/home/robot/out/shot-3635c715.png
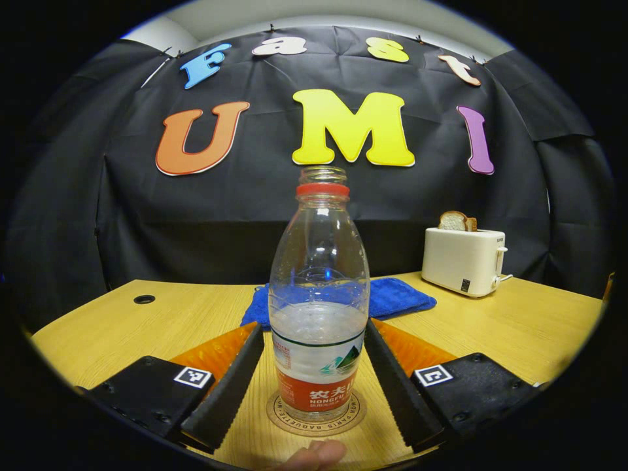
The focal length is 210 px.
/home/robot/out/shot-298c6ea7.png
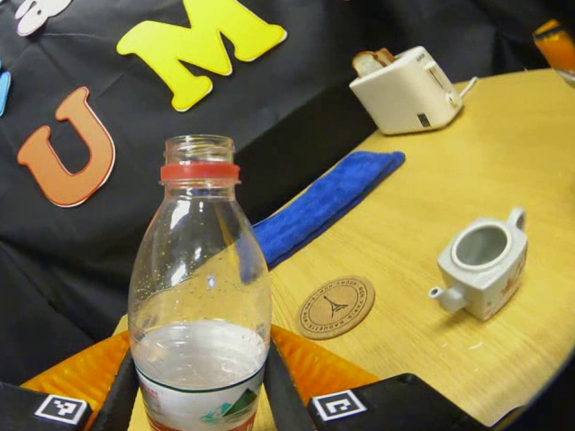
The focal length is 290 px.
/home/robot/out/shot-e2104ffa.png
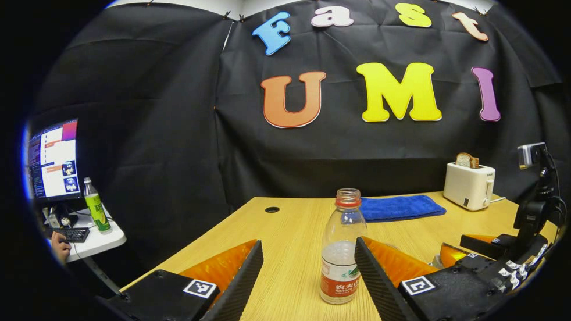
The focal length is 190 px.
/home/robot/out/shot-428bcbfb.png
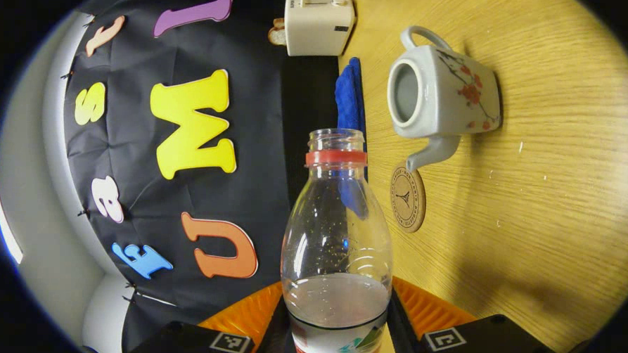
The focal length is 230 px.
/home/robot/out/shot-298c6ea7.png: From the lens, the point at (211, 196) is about 9.6 centimeters away.
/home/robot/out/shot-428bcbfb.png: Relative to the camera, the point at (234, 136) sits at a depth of 60.0 centimeters.
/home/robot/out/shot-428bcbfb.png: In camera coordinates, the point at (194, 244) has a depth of 70.5 centimeters.
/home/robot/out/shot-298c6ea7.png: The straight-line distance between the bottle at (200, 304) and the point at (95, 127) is 66.8 centimeters.
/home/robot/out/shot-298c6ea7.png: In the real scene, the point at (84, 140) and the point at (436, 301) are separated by 74.7 centimeters, point to point.
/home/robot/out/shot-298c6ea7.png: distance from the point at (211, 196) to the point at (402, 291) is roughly 23.0 centimeters
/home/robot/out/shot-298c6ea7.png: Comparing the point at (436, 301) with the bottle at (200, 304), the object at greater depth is the point at (436, 301).
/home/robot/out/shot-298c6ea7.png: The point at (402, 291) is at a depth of 25.5 centimeters.
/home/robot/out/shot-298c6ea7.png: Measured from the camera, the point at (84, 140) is 53.8 centimeters away.
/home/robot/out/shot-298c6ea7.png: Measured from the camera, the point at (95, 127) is 53.7 centimeters away.
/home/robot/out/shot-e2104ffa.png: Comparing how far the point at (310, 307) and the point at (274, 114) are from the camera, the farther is the point at (274, 114).
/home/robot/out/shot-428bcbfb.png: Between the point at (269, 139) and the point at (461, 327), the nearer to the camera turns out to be the point at (461, 327).
